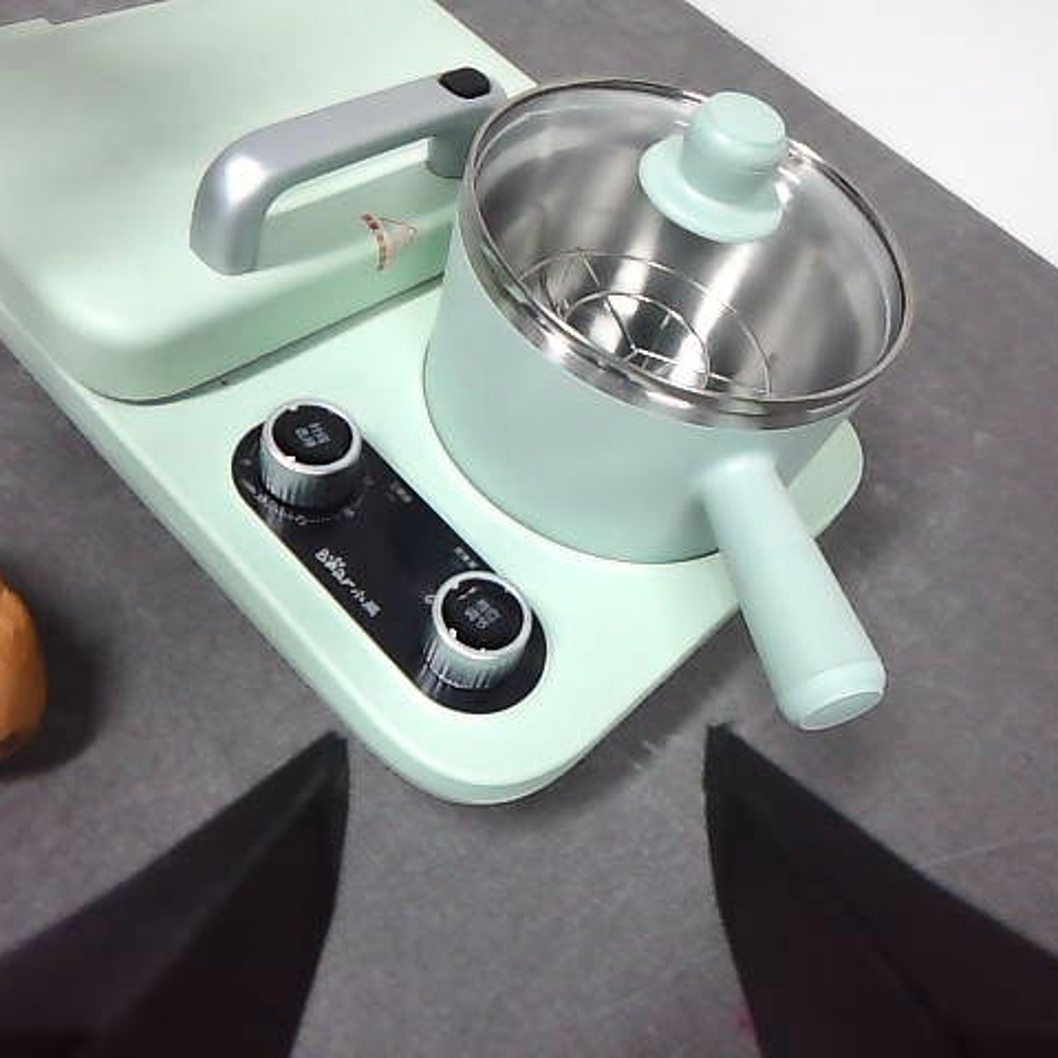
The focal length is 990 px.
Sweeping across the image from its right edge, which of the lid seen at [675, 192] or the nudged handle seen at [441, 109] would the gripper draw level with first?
the lid

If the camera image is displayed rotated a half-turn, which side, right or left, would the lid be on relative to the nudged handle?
left

